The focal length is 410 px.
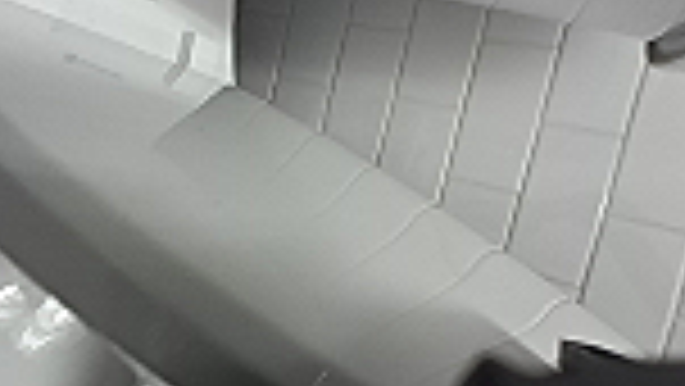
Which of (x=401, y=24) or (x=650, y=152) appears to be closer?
(x=650, y=152)

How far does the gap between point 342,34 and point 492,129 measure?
9.91 inches

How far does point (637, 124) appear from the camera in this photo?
441 millimetres

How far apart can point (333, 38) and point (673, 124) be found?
42.8cm

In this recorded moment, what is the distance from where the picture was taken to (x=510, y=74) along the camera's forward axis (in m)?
0.496

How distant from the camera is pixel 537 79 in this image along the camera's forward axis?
0.484 meters

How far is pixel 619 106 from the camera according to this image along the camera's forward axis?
17.72 inches

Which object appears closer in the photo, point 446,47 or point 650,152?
point 650,152

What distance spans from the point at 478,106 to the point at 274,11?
1.128 feet

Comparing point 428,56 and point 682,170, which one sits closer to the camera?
point 682,170

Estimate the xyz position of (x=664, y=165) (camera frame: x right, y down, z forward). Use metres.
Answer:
(0.344, -0.029, 0.427)

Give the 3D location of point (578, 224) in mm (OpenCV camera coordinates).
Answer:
(268, 36, 455)

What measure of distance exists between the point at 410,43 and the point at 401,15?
0.041 m

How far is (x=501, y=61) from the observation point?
501 mm

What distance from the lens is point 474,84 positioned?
20.14 inches

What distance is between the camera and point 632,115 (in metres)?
0.444

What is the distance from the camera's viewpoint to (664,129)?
16.95 inches

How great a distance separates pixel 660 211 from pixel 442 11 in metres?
0.346

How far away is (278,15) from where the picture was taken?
2.054ft

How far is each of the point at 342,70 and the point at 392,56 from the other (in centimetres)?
7.5

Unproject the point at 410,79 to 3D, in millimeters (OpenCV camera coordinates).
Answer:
(91, -151, 544)
